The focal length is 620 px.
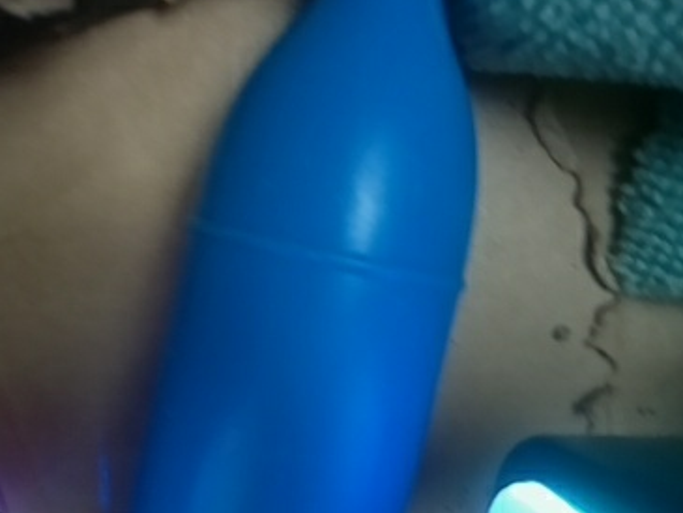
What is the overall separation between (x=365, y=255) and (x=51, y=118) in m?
0.051

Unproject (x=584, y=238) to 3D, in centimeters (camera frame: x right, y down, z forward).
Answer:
(3.7, -0.3, 10.0)

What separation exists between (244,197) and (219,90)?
0.026m

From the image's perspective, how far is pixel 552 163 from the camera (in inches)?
3.87

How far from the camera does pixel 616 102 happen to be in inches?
3.86

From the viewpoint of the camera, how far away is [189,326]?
0.072m

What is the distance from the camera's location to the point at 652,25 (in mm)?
72

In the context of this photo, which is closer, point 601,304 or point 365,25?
point 365,25

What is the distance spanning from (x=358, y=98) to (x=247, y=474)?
43 millimetres

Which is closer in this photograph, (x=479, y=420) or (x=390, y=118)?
(x=390, y=118)

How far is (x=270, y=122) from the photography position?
0.237 ft

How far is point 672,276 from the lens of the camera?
96 mm

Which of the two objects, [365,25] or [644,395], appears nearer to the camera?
[365,25]

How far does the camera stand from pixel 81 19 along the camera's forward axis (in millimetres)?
83

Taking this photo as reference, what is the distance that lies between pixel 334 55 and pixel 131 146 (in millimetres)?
34

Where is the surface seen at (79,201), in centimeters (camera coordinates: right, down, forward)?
(-3.8, -0.8, 8.7)

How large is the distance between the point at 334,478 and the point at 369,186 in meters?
0.032

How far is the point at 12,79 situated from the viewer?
8.3cm

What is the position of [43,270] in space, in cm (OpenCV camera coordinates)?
(-4.4, 0.2, 8.6)

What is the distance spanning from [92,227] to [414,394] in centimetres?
5.1

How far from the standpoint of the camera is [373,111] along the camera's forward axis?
0.070 meters
